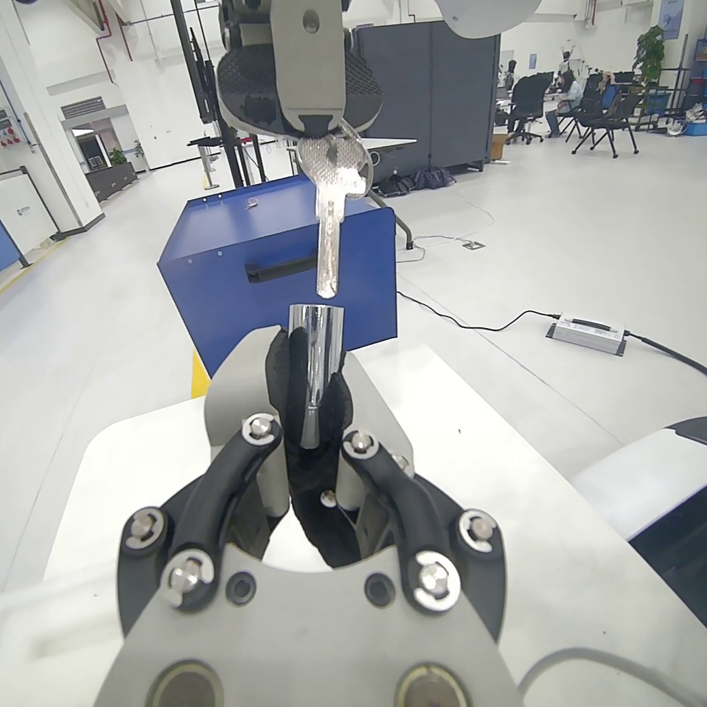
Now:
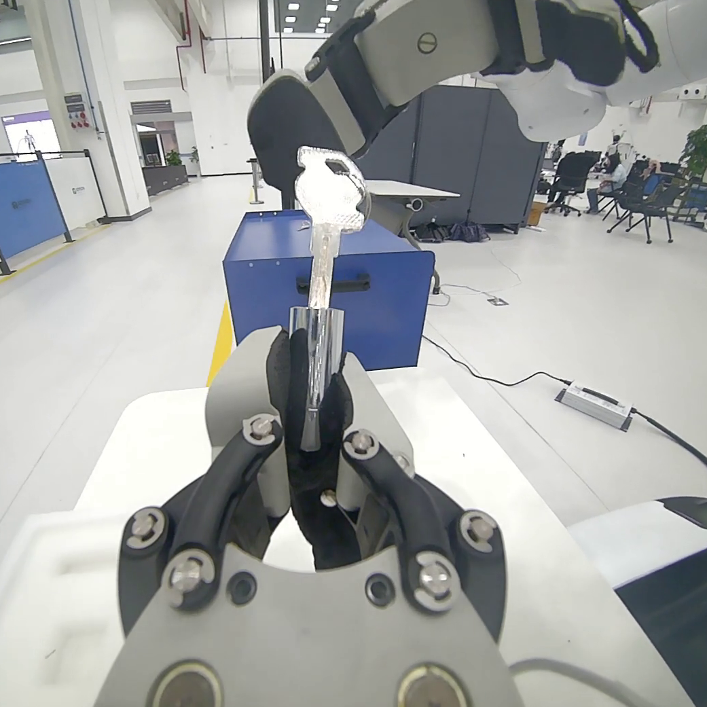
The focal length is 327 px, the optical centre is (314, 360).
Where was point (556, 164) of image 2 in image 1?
[510, 92]
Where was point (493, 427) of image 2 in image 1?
[489, 376]
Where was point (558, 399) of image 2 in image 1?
[549, 335]
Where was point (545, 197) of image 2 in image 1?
[504, 128]
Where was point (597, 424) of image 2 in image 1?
[592, 354]
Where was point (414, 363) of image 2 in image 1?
[394, 334]
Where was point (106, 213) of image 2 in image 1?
[58, 229]
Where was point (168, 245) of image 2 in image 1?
[129, 250]
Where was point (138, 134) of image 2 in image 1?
[76, 139]
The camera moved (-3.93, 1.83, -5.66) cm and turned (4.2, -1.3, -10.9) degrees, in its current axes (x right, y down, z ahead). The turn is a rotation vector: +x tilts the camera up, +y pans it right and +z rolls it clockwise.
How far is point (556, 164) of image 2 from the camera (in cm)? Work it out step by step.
Same point in image 1: (510, 92)
Lens distortion: too large to triangulate
Estimated depth ≈ 511.4 cm
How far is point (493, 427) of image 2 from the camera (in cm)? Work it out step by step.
Same point in image 1: (489, 376)
Lens distortion: small
Corrected for the turn = (489, 376) rotated by (-4.2, 1.3, 10.9) degrees = (492, 435)
Parallax in y = 435 − 427 = 8 px, too small to triangulate
Estimated depth ≈ 137.1 cm
